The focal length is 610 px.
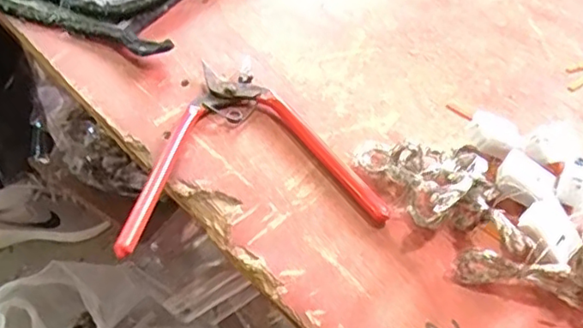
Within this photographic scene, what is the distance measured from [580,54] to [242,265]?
0.860ft

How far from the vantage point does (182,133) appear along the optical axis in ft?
1.131

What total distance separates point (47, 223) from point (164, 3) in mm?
614

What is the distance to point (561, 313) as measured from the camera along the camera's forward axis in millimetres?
266

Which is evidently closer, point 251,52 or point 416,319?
point 416,319

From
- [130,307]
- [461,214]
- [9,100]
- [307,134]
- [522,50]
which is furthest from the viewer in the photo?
[9,100]

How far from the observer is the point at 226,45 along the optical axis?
40.6 centimetres

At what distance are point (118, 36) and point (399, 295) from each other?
0.857 ft

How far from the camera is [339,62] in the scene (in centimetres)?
39.2

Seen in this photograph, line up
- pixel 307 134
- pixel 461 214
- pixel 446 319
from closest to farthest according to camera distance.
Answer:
pixel 446 319, pixel 461 214, pixel 307 134

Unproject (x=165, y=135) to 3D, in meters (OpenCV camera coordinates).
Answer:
(-0.072, -0.016, 0.345)

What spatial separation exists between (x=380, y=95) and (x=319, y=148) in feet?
0.194

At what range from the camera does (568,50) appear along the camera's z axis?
39.3 cm

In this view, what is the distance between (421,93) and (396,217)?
10.0 cm

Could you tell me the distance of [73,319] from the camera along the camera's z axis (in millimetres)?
780

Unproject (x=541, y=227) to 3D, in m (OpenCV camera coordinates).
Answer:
(0.114, 0.029, 0.277)

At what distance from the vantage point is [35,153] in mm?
721

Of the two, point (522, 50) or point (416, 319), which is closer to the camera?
point (416, 319)

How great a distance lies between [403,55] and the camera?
1.300 ft

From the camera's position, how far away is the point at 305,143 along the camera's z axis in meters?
0.341

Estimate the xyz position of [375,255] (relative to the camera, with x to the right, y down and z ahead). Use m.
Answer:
(0.040, 0.044, 0.290)
